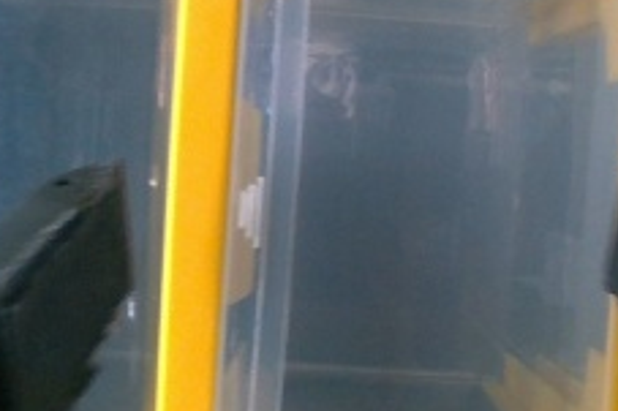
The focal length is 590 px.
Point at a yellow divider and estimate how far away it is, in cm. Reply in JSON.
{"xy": [197, 167], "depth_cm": 12.0}
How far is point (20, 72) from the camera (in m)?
0.137
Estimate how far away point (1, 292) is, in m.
0.063
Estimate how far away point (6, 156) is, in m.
0.133
